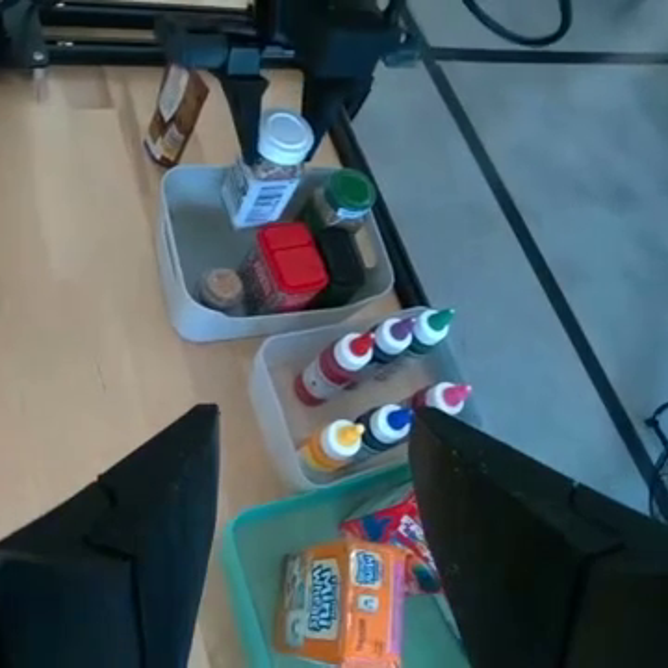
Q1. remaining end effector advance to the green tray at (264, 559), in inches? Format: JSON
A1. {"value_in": 11.2}

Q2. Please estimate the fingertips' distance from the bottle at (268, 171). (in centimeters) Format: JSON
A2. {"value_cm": 37.4}

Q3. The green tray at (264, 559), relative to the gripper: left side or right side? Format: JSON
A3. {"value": "left"}

